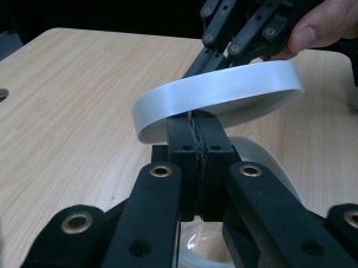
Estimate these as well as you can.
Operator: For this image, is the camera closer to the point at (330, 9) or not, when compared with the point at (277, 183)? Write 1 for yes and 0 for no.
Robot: 0
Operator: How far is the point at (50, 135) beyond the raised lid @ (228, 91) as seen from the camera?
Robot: Estimated 0.223 m.
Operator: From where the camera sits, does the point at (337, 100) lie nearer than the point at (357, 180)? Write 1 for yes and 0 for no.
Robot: 0
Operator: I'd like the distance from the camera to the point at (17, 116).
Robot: It's about 0.362 m away.
